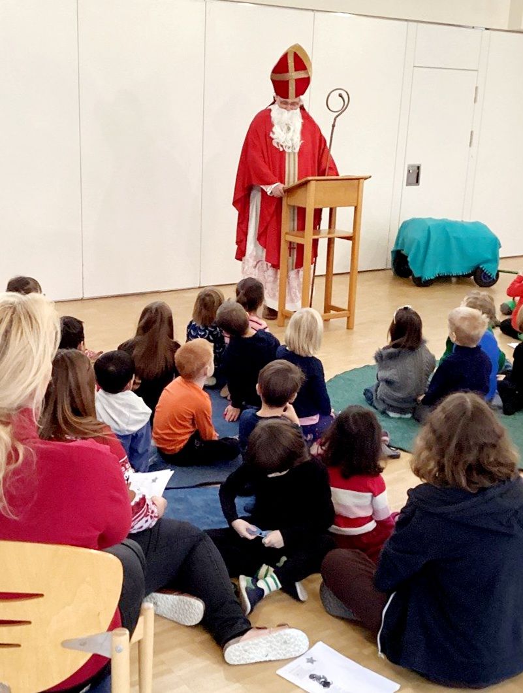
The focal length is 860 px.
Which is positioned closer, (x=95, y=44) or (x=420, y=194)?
(x=95, y=44)

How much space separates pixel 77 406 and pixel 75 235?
173 inches

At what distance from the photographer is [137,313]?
20.7 feet

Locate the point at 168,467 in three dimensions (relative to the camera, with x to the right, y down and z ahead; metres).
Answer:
(-0.40, 0.52, 3.70)

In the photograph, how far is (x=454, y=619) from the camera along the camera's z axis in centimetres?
229

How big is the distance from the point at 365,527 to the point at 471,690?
0.64m

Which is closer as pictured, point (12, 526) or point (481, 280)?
point (12, 526)

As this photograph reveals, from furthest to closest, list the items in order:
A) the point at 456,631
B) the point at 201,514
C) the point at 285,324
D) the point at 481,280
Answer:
the point at 481,280, the point at 285,324, the point at 201,514, the point at 456,631

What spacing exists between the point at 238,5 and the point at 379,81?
1572 millimetres

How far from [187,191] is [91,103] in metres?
1.05

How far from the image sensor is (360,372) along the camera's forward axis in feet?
16.6

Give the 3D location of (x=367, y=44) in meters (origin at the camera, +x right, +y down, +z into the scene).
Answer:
(0.92, -2.62, 7.50)

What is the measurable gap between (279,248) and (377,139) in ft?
7.51

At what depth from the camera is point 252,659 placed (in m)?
2.43

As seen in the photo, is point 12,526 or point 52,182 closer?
point 12,526

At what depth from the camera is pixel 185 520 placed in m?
2.91

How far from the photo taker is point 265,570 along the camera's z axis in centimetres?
281

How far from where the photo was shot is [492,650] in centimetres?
229

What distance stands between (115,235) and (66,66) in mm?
1286

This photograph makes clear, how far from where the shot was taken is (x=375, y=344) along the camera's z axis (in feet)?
18.7

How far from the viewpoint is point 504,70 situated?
335 inches

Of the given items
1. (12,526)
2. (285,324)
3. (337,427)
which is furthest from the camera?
(285,324)

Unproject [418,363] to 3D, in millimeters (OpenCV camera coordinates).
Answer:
(788, 84, 4340)
